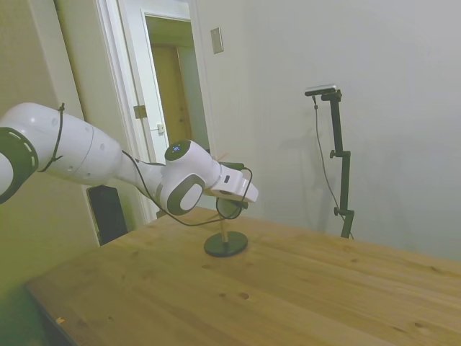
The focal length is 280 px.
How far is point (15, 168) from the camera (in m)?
0.368
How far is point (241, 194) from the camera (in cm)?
73.9
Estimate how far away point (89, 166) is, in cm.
48.7
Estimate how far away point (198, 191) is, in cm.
68.0
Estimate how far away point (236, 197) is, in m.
0.795
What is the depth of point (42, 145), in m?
0.434
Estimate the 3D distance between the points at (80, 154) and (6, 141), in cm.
11.4
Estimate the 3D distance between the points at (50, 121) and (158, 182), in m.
0.286
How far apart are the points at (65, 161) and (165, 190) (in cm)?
23.7
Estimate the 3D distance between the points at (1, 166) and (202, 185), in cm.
40.0
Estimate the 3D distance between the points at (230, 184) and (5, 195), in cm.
46.5
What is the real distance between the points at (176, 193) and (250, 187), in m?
0.208
